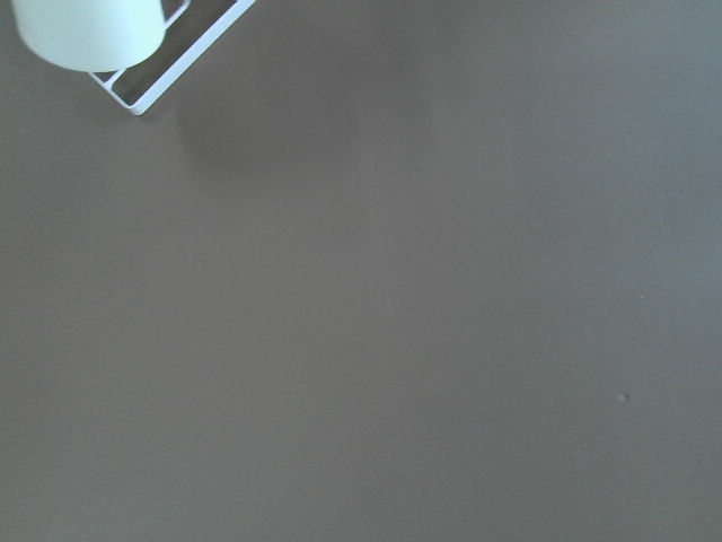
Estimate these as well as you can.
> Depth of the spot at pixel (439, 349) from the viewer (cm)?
36.8
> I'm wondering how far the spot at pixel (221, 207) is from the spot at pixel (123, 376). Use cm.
13.6
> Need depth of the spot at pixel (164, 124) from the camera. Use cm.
37.5
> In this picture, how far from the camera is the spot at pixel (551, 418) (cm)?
36.6
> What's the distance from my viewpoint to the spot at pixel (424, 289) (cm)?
37.0
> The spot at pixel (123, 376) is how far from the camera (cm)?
36.5
